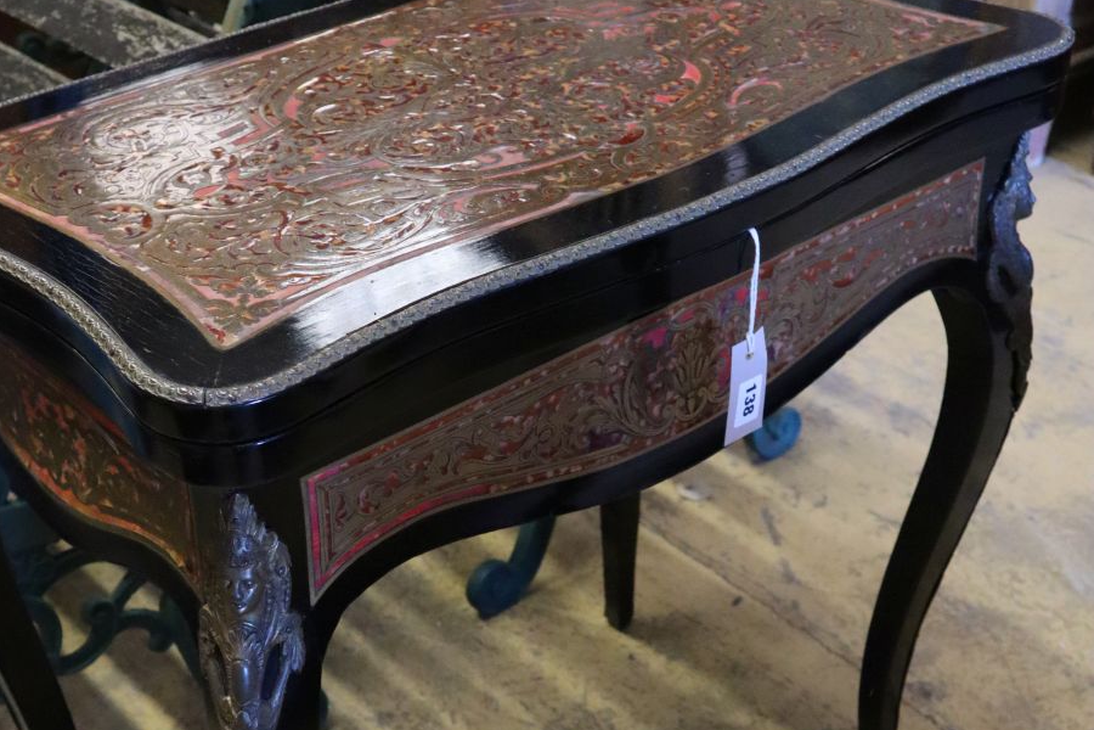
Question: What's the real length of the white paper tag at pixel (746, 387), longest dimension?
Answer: 0.08m

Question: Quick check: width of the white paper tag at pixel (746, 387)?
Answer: 0.02m

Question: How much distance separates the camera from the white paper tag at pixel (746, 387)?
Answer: 1.66m

